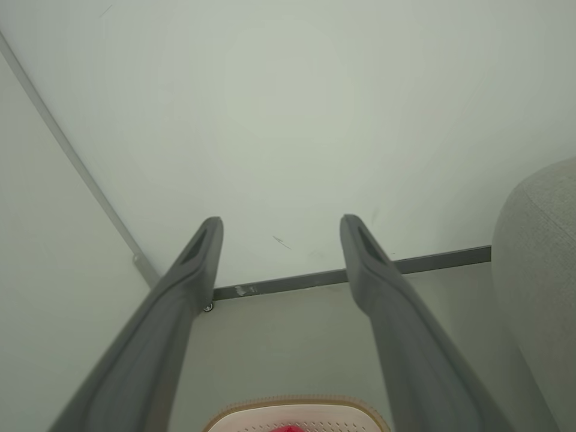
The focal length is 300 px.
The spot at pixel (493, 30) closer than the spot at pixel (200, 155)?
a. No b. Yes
b
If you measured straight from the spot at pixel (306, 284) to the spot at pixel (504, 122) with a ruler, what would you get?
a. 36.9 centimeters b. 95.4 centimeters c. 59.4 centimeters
c
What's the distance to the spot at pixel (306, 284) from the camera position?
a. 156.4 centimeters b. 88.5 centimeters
b
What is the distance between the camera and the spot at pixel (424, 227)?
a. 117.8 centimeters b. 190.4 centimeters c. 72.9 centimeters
c
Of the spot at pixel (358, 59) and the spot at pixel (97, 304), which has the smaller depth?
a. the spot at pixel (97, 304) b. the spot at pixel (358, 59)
b
